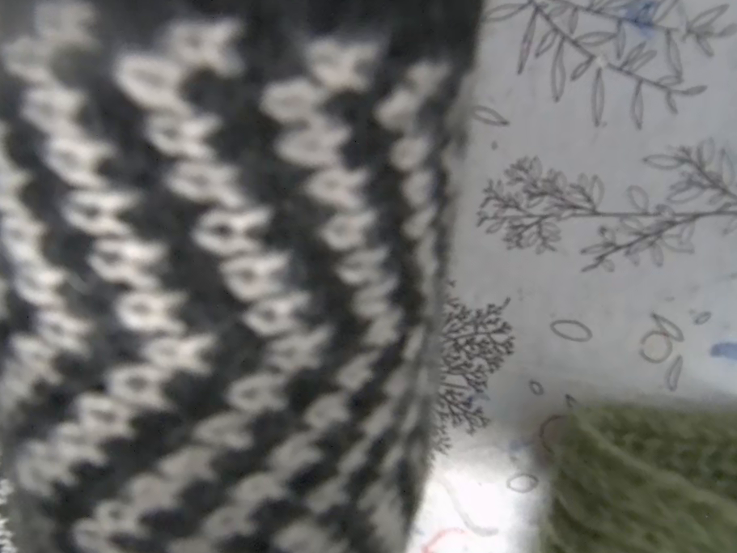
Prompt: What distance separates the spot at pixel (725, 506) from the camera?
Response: roughly 0.105 meters

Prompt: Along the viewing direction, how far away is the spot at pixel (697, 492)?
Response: roughly 0.105 meters

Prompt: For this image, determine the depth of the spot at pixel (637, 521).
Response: roughly 0.108 meters

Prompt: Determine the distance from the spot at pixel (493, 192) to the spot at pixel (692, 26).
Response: roughly 0.044 meters

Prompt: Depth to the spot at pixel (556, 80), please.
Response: roughly 0.117 meters

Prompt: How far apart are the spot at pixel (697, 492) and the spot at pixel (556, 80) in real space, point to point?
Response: roughly 0.075 meters

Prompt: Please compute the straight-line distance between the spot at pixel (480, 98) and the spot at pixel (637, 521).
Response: roughly 0.081 meters

